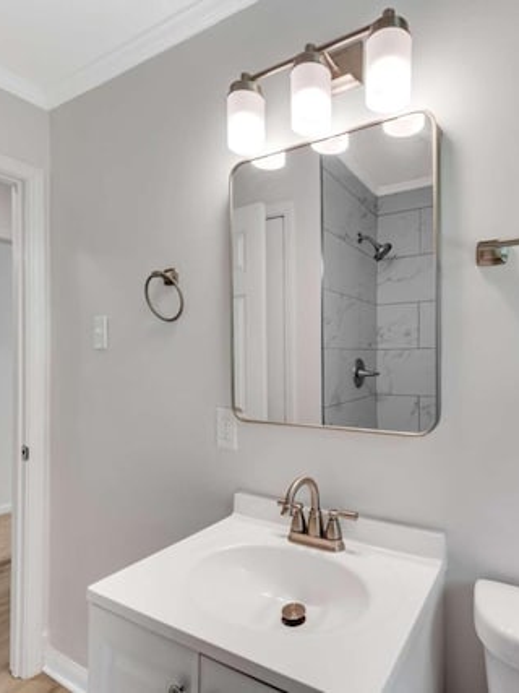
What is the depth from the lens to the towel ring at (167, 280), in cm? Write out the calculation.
Edge pixels: (166, 268), (166, 322)
Actual size parallel to the image plane ≈ 17.9 cm
Size in pixels = 322 - 268 = 54 px
Focal length ≈ 440 px
Depth = focal length · actual size / size in pixels = 440 · 17.9 / 54 = 145.9 cm
